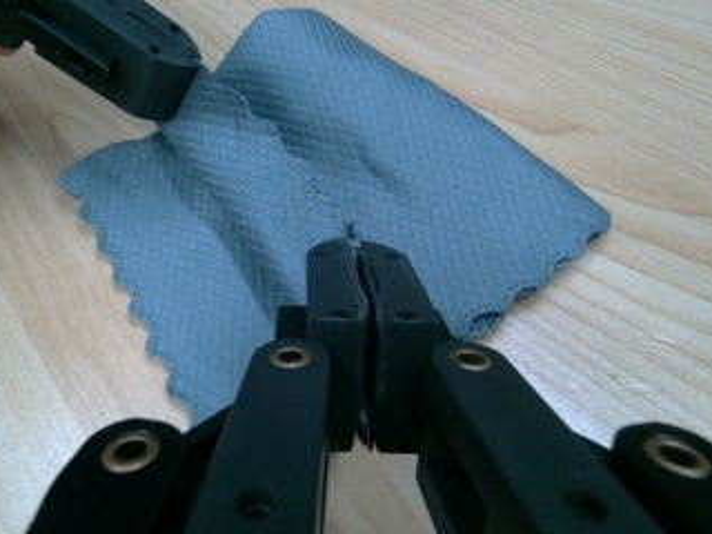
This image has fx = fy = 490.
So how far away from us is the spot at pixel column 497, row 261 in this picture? 12.2 centimeters
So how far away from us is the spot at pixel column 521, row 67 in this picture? 18.8 centimeters
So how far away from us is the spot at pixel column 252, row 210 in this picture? 12.3 centimeters
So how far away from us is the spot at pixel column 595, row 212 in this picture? 13.7 centimeters
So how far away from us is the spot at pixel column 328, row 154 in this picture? 14.1 centimeters
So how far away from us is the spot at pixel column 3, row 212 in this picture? 15.5 centimeters
